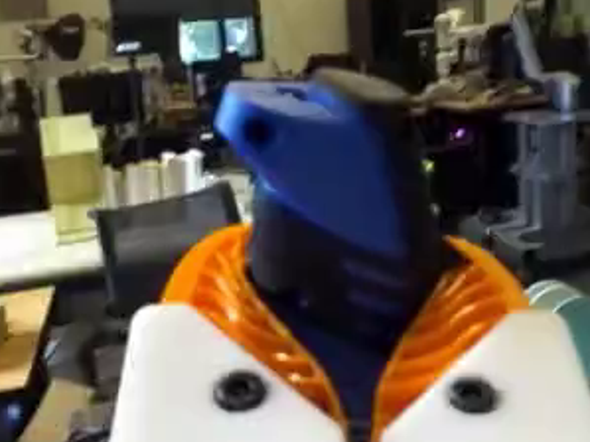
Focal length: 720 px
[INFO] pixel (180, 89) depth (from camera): 561.9 centimetres
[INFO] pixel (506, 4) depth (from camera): 541.0 centimetres
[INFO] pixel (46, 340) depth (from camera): 173.2 centimetres
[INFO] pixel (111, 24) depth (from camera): 542.4 centimetres
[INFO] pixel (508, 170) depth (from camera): 482.2 centimetres
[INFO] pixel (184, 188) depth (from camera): 254.6 centimetres
